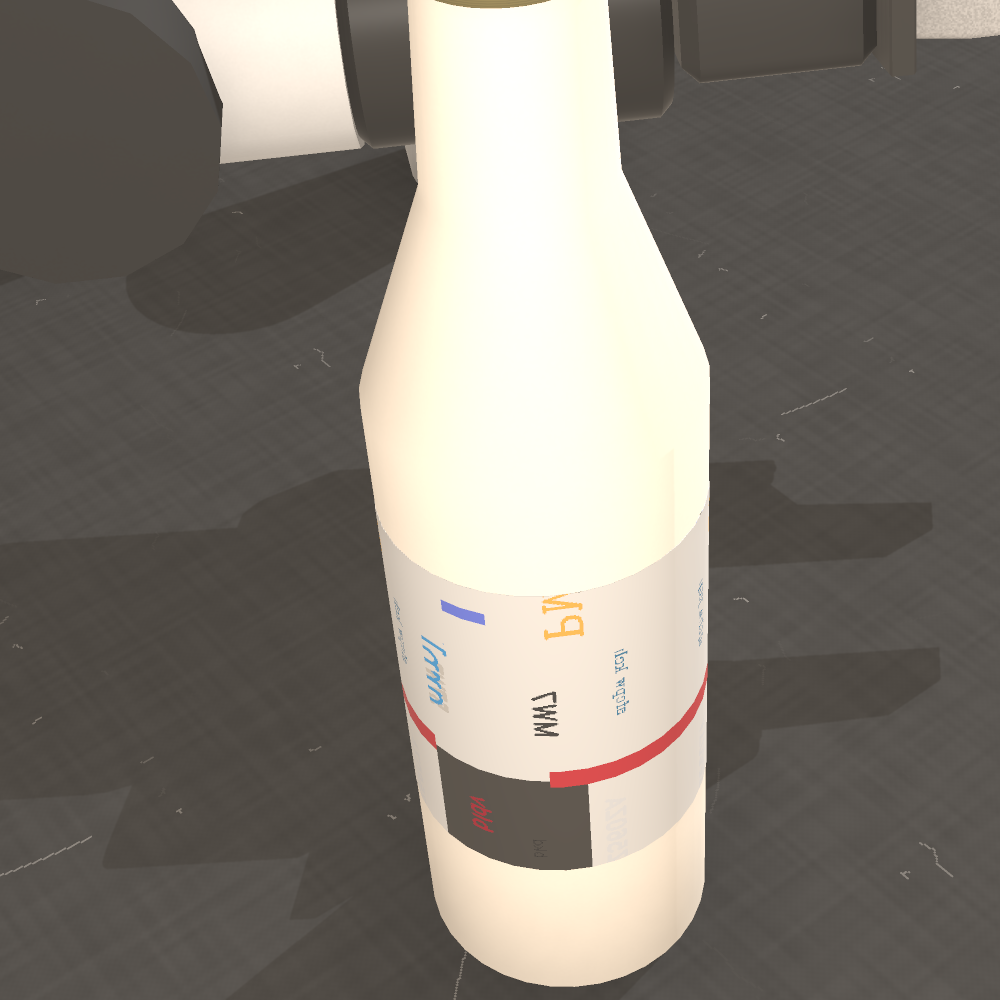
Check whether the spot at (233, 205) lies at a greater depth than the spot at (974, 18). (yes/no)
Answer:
yes
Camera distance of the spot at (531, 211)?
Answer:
27.4 centimeters
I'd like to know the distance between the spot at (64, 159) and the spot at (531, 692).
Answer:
19.2 centimeters
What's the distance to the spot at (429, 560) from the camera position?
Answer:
31.1 centimeters
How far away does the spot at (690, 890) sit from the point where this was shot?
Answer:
38.6 centimeters
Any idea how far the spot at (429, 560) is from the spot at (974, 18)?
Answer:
20.4 centimeters
